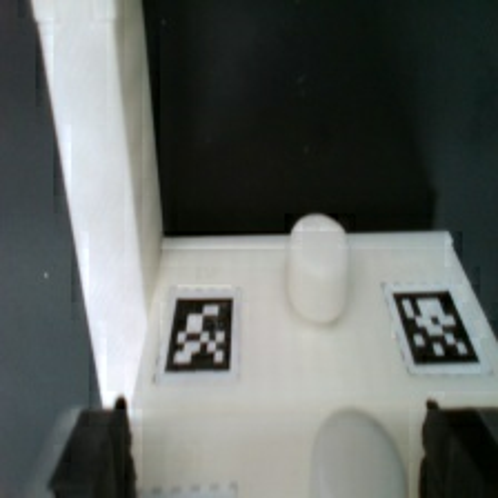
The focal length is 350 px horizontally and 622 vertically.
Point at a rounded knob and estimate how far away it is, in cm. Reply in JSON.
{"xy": [319, 267], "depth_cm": 11.2}
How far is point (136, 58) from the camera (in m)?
0.109
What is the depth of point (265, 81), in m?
0.123
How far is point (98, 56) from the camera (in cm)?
9.2
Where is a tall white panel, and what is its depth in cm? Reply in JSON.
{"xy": [101, 156], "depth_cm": 9.9}
